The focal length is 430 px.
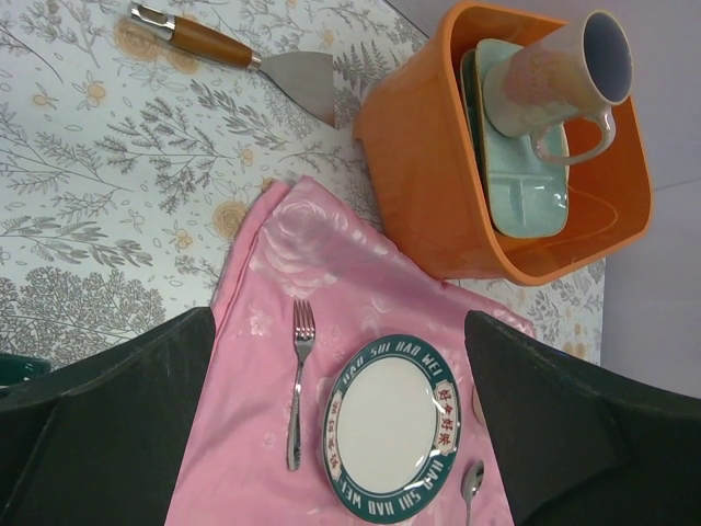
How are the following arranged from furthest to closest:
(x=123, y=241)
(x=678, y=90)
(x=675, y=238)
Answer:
(x=675, y=238) > (x=678, y=90) > (x=123, y=241)

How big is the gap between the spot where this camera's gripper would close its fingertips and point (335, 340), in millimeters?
316

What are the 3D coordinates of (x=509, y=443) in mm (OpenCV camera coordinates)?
(43, 45, 109)

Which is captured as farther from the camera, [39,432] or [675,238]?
[675,238]

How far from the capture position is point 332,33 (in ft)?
1.679

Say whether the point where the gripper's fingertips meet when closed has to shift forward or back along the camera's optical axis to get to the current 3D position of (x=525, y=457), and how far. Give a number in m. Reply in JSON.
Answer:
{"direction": "back", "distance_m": 0.049}

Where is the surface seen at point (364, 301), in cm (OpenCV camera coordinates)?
(2.5, 4.0, 48.8)

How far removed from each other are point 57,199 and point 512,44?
0.476 m

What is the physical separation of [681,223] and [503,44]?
0.595m

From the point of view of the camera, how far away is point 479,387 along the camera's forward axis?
134mm

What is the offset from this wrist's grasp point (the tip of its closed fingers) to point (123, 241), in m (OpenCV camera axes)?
(-0.182, -0.039, 0.209)

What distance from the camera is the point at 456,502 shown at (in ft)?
1.751

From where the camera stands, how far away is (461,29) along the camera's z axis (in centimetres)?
42.6

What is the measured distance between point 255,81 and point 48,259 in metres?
0.260

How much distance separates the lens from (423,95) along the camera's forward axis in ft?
1.287

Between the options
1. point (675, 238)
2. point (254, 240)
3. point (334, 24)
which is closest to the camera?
point (254, 240)

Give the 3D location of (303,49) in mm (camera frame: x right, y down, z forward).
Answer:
(-43, -247, 485)

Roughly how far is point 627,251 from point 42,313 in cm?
96.9

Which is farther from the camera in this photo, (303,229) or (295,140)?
(295,140)

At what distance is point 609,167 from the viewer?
0.609m

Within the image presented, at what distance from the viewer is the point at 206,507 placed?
359 mm

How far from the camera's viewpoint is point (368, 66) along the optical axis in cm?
53.9

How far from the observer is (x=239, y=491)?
1.246ft

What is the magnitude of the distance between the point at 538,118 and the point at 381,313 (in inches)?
10.48

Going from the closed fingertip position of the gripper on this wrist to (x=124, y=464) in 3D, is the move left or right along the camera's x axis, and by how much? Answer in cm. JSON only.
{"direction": "left", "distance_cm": 4.5}

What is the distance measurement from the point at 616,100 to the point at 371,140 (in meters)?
0.237
